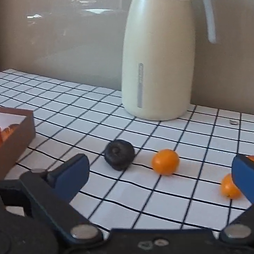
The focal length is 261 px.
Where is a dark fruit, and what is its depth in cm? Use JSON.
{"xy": [119, 154], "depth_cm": 33.1}
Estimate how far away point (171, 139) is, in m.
0.413
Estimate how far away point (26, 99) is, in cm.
50.8
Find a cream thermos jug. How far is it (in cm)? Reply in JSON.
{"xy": [159, 54], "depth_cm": 42.3}
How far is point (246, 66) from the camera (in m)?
0.513
